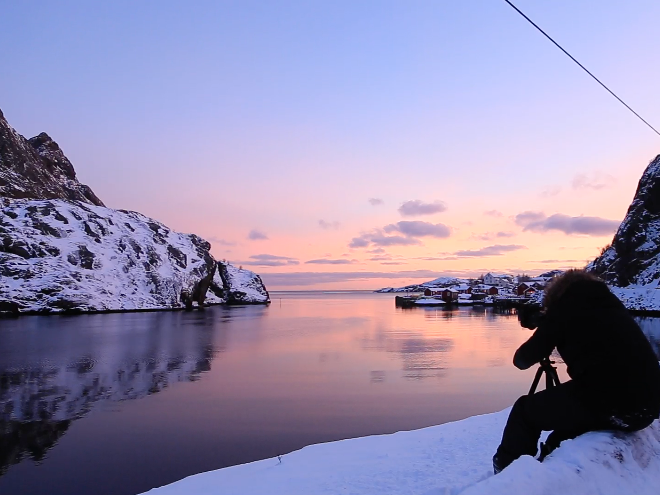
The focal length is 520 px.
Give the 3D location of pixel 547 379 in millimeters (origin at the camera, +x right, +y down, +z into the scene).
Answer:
(1869, 1139, 4341)

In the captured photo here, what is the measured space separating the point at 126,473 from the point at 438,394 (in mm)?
10372

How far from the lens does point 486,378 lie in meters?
21.1

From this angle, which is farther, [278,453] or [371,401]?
[371,401]

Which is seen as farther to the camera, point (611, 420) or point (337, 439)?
point (337, 439)

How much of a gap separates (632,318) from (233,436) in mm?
11495

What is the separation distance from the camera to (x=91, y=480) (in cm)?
1069

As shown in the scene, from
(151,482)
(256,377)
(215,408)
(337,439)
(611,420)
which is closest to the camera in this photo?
(611,420)

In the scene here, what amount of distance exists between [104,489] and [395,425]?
684cm

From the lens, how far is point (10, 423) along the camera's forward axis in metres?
15.3

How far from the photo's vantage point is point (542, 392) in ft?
13.3

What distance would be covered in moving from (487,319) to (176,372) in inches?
1995

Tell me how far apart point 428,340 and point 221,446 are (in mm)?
28915

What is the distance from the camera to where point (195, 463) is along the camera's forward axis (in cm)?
1122

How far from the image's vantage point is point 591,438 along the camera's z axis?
3.96 metres

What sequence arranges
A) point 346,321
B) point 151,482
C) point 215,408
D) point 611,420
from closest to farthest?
1. point 611,420
2. point 151,482
3. point 215,408
4. point 346,321

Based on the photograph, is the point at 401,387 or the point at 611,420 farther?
the point at 401,387

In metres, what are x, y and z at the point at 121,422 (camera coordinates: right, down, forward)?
(-5.83, 4.93, 15.24)

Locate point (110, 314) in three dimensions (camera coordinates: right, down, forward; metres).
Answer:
(-33.05, 10.25, 82.37)

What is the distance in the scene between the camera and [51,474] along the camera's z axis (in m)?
11.2

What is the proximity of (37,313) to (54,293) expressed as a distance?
367 cm

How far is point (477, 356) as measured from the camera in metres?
28.7

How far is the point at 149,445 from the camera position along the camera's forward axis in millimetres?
12816
